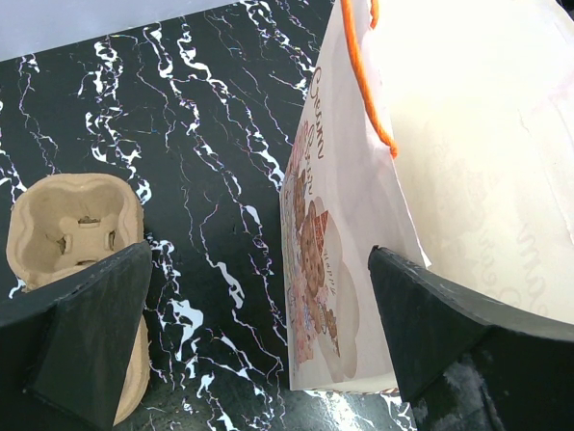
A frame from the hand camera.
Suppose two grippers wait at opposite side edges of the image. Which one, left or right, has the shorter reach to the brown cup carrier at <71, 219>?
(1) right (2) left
2
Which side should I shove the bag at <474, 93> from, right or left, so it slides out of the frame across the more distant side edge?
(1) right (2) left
1
